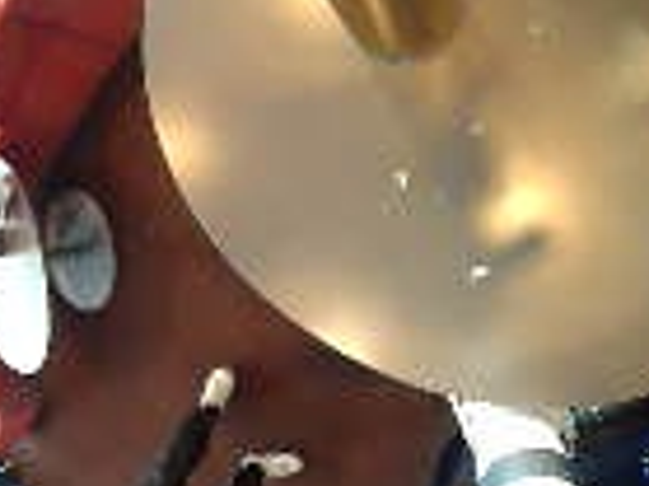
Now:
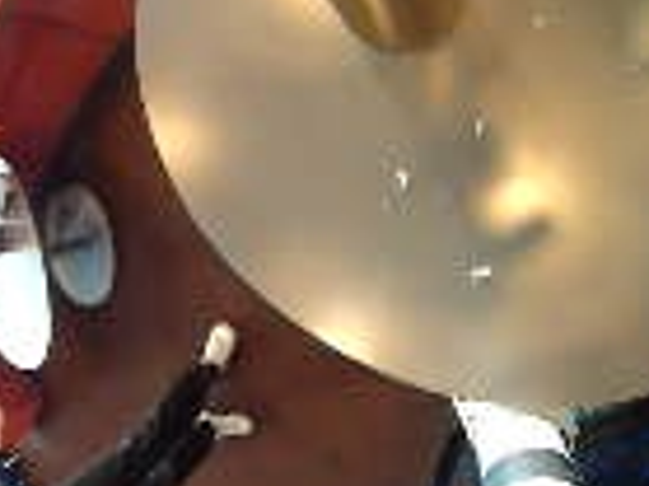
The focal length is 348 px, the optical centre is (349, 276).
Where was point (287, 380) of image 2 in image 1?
[286, 385]
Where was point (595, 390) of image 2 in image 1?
[594, 390]
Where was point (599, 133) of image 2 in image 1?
[597, 137]
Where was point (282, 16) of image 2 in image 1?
[286, 21]
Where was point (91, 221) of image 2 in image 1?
[91, 226]
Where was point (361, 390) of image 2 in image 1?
[361, 391]
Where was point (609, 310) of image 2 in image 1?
[607, 312]
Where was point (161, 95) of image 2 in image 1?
[166, 100]
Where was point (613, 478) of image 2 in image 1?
[613, 480]
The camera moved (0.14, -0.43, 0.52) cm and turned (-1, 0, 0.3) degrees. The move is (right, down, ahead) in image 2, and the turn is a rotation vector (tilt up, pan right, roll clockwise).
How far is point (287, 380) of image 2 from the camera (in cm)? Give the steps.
In image 1: (286, 385)
Lens distortion: small
Without the rotation = (286, 385) rotated by (1, 0, -0.3) degrees = (287, 379)
Parallax in y = 379 − 380 = -1 px, too small to triangulate
Depth by eye ≈ 136.3 cm
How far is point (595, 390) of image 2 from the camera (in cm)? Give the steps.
In image 1: (594, 390)
Lens distortion: too large to triangulate
Depth by eye ≈ 30.4 cm
